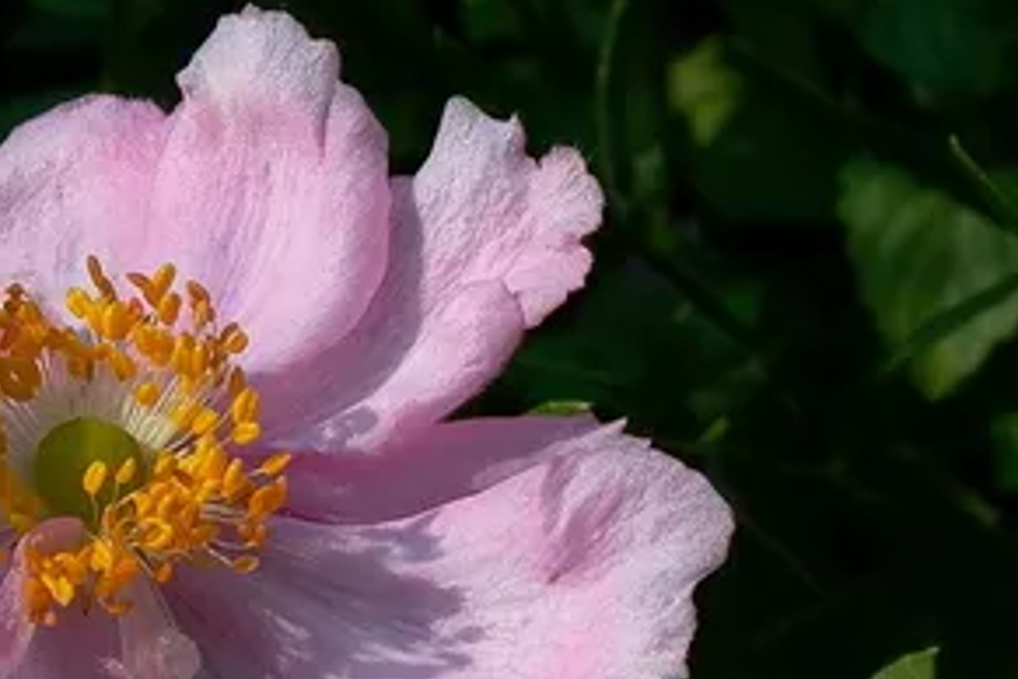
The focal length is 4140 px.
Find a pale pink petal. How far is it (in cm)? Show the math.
Position in the image: (484, 614)
Endpoints: (190, 628), (715, 565)
Size in pixels = √((715 − 190)² + (628 − 565)²) = 529 px
True size ≈ 2.7 cm
Depth = focal length × true size ÷ size in pixels = 4140 × 2.7 ÷ 529 = 21.1 cm
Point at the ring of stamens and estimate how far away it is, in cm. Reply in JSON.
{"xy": [92, 435], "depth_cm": 23.0}
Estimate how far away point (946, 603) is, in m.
0.267
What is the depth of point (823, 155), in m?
0.275
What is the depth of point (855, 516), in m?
0.270
